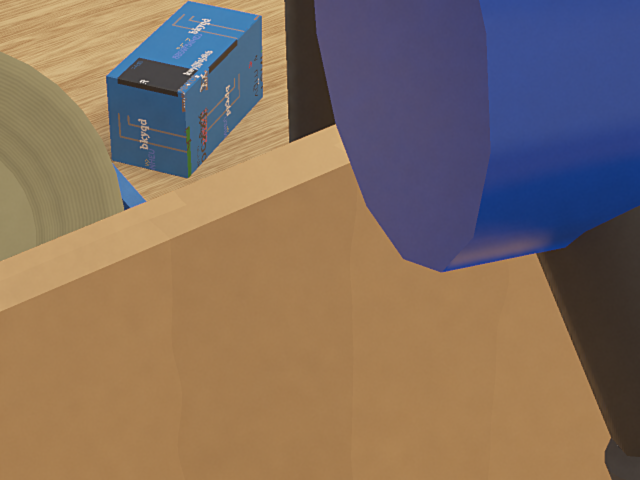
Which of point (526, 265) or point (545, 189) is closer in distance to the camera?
point (545, 189)

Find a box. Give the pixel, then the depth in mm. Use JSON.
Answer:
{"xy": [185, 88], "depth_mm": 1254}

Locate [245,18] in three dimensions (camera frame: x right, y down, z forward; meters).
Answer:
(-0.058, -0.172, 1.346)

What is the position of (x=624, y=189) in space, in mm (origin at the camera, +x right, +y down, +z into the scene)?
(45, -8, 258)

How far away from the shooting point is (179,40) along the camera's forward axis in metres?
1.315

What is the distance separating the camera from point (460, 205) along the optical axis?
10.11 inches

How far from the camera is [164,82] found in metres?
1.261

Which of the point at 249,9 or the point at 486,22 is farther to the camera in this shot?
the point at 249,9

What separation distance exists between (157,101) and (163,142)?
34 mm

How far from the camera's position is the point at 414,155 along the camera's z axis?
272 mm

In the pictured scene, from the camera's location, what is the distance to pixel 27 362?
0.468m

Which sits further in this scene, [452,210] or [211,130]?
[211,130]

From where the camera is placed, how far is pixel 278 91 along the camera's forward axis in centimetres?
140.2

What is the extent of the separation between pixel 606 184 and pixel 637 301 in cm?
2.3

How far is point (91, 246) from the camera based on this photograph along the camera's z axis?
479 millimetres

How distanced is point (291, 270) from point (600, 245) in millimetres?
258

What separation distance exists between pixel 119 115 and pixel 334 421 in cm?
74.7

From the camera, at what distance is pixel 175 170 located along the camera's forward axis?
1.291m
